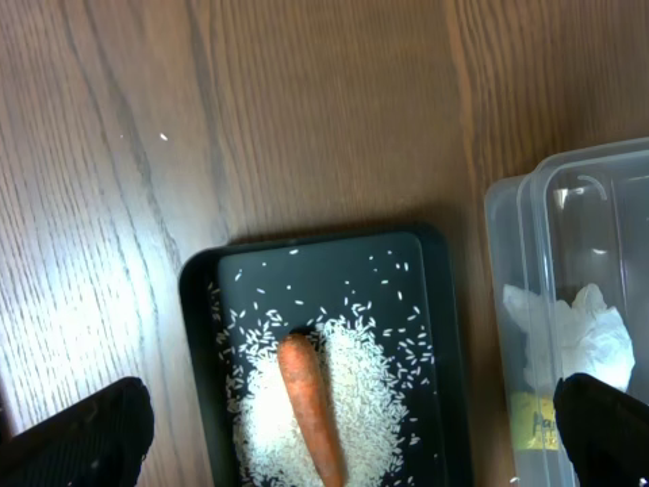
which is nearer, the spot at pixel (395, 426) or the spot at pixel (129, 464)
Reply in plain English. -> Of the spot at pixel (395, 426) and the spot at pixel (129, 464), the one in front from the camera's view is the spot at pixel (129, 464).
Looking at this photo, what's the depth of the spot at pixel (552, 349)? Answer in m. A rough figure will do. Reply in plain English. -> The distance from the camera to the spot at pixel (552, 349) comes out to 0.31 meters.
Guess how far the spot at pixel (43, 221) is from the lens. Answer in m. A rough figure will do. Reply in plain English. -> Measured from the camera, the spot at pixel (43, 221) is 0.33 meters away.
Q: distance between the spot at pixel (395, 426) and the spot at pixel (552, 349)? Answer in m. A rough figure will do. Reply in plain English. -> The 3D distance between the spot at pixel (395, 426) and the spot at pixel (552, 349) comes to 0.14 meters.
depth from camera for the spot at pixel (369, 83)
Answer in m. A rough figure will do. Reply in plain English. -> In this image, the depth of the spot at pixel (369, 83) is roughly 0.33 meters.
Tell me the distance from the viewpoint to the spot at pixel (208, 252). Answer in m. A rough figure will do. Reply in plain English. -> From where the picture was taken, the spot at pixel (208, 252) is about 0.32 meters away.
Distance of the spot at pixel (468, 415) from the lens? Answer in m. A rough figure will do. Reply in plain English. -> The spot at pixel (468, 415) has a depth from the camera of 0.36 meters.
